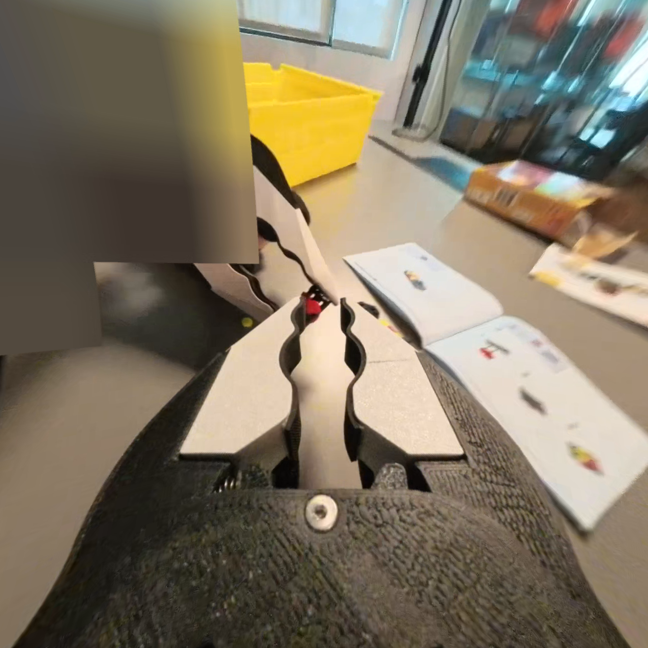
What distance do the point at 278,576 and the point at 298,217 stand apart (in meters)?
0.17

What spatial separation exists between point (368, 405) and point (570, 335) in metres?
0.29

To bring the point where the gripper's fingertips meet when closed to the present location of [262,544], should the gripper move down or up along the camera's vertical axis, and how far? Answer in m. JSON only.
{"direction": "down", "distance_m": 0.051}

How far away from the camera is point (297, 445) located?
15.9cm

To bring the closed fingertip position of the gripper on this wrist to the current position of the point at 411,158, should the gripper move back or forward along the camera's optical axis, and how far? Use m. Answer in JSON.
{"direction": "forward", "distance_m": 0.417}

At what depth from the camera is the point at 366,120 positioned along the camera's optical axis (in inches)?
17.39

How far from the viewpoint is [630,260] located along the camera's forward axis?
38.4cm

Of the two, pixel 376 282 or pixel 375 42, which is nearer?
pixel 376 282

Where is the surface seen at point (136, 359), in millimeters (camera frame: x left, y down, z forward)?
(128, 24, 186)

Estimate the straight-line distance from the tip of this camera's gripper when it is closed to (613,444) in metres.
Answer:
0.22

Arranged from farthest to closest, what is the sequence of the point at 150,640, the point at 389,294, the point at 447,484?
1. the point at 389,294
2. the point at 447,484
3. the point at 150,640

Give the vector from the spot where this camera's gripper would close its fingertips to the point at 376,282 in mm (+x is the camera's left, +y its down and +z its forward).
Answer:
(-51, -27, 111)

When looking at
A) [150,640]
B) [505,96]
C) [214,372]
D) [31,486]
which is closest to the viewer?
[150,640]

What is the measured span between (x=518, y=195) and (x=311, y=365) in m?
0.41

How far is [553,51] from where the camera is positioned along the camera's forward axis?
283.4 cm

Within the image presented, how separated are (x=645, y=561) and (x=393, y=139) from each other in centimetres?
75.6

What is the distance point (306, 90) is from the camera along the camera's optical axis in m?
0.49

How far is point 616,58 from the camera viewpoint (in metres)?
2.82

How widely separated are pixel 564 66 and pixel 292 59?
117.59 inches

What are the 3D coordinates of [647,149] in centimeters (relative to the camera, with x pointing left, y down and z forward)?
(-301.5, -162.6, 253.6)

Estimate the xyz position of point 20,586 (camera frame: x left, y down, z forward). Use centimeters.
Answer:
(12.5, 10.8, 11.2)

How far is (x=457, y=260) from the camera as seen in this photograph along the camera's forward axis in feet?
1.07

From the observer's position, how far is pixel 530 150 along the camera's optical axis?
3.45 meters

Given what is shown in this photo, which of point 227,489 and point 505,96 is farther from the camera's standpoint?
point 505,96

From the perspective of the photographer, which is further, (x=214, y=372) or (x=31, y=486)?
(x=31, y=486)

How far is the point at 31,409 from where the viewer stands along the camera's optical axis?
0.514 ft

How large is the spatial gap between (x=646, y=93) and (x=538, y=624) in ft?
16.09
